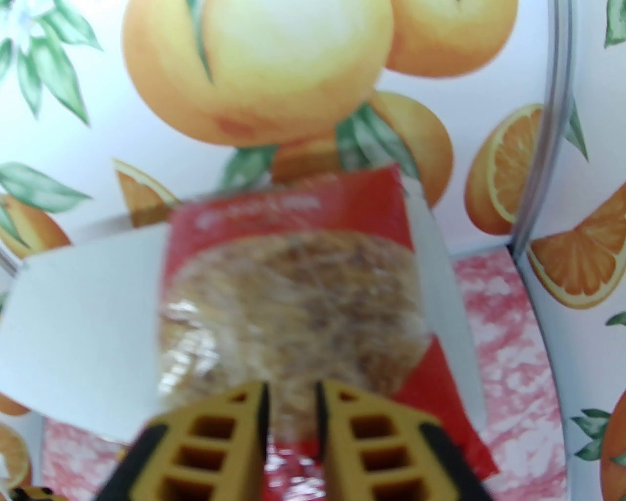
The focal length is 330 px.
Question: Checking: how far is point (x=316, y=431) from my camera right now? Reply in plain English.
Answer: About 4.6 inches from the camera.

Question: What's the z-distance of point (x=67, y=11) from the camera? Reply in plain English.
Answer: Point (x=67, y=11) sits about 9.2 inches away.

Question: Along the viewing direction, how far away is point (x=192, y=35)? Reply in plain English.
Answer: Roughly 11.6 inches.

